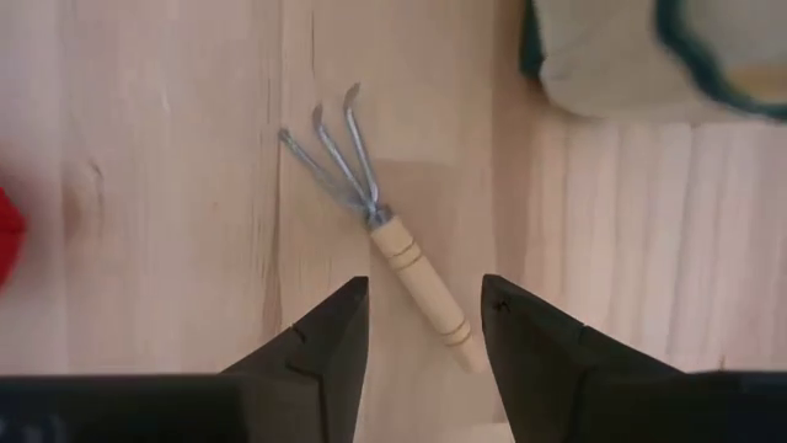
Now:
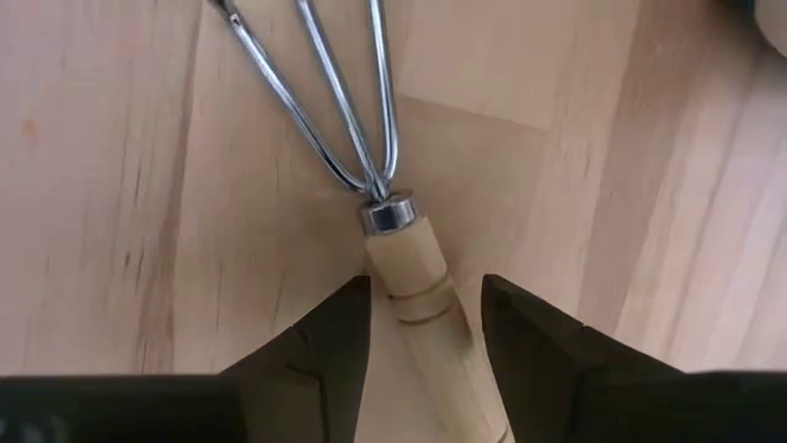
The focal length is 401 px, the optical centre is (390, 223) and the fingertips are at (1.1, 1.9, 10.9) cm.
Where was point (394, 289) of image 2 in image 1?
[387, 254]
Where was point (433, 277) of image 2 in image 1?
[404, 247]
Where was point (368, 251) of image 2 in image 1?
[370, 239]
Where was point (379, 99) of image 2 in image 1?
[363, 166]
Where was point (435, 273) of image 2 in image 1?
[407, 242]
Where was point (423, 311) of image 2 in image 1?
[403, 263]
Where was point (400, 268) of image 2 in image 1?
[388, 244]
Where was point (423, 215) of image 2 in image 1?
[396, 215]
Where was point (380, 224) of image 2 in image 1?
[375, 223]
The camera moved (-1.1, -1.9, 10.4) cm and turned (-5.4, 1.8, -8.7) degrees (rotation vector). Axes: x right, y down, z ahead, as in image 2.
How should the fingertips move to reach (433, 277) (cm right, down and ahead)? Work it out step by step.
Same point in image 1: (404, 247)
Lens distortion: small
Without the rotation = (404, 247) rotated by (5.4, -1.8, 8.7) degrees = (391, 210)
Shift in y = 210 - 277 = -67 px
Pixels from centre = 210 - 223 = -13 px
Depth = (focal length * move down - pixels from centre * move ahead) / shift = (401 * (-1.9) - (-13) * 10.4) / (-67) = (-761.9 - (-135.2)) / (-67) = -626.7 / (-67) = 9.4 cm
Right of the camera = (x - centre x) * depth / focal length = (433 - 390) * 9.4 / 401 = 1.0 cm
Down from the camera = (y - centre y) * depth / focal length = (277 - 223) * 9.4 / 401 = 1.3 cm
From the fingertips = (right, down, depth) - fingertips = (1.0, 1.3, 9.4) - (1.1, 1.9, 10.9) = (-0.1, -0.6, -1.5) cm
Would closing now pinch that exact spot? maybe
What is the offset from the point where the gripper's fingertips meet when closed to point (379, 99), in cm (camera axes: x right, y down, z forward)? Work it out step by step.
Same point in image 1: (363, 166)
Lens distortion: small, but the shift is too small to rely on once the turn is undone
Depth ≈ 10.1 cm
Right of the camera = (x - centre x) * depth / focal length = (379 - 390) * 10.1 / 401 = -0.3 cm
Down from the camera = (y - centre y) * depth / focal length = (99 - 223) * 10.1 / 401 = -3.1 cm
From the fingertips = (right, down, depth) - fingertips = (-0.3, -3.1, 10.1) - (1.1, 1.9, 10.9) = (-1.4, -5.0, -0.8) cm
Would closing now pinch that exact spot? no
